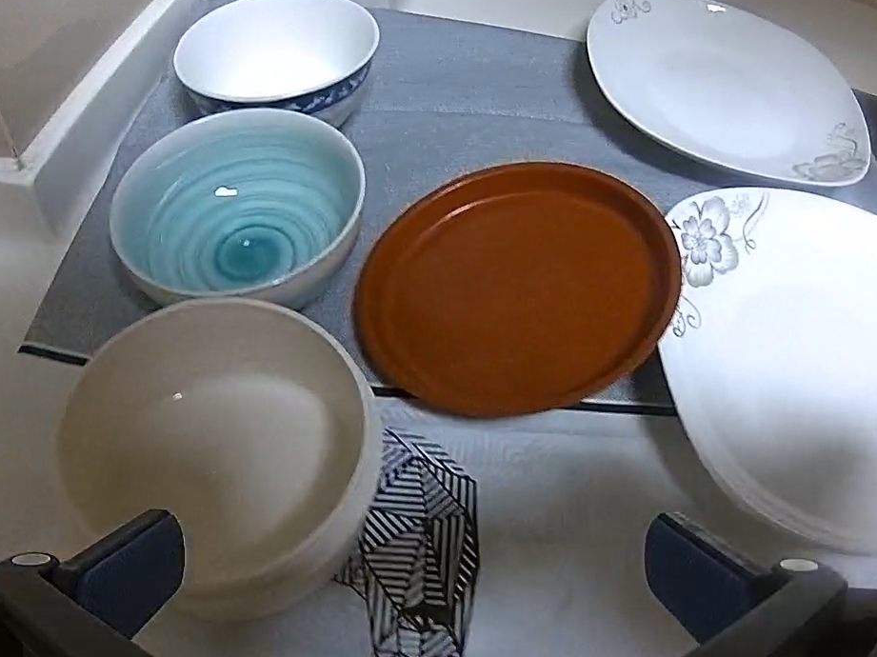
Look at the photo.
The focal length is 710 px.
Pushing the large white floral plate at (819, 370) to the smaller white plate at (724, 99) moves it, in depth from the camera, farther
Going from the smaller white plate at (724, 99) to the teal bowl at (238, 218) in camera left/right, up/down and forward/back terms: 12.2 in to the left, 4.2 in down and 3.0 in back.
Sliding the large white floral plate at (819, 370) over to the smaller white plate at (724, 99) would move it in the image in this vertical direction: up.
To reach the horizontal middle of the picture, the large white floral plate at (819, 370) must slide left.
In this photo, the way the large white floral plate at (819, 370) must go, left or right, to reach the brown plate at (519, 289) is left.
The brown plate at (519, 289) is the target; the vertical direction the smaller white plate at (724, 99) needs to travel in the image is down.
